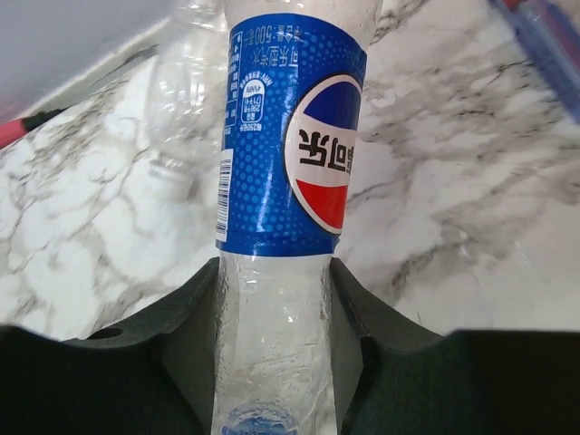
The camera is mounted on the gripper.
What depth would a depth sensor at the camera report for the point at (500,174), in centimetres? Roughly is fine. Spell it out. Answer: twenty centimetres
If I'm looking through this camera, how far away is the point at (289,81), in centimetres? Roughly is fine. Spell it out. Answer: eleven centimetres
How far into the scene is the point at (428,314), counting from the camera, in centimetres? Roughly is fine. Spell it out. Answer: twenty-one centimetres
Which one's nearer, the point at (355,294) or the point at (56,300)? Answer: the point at (355,294)
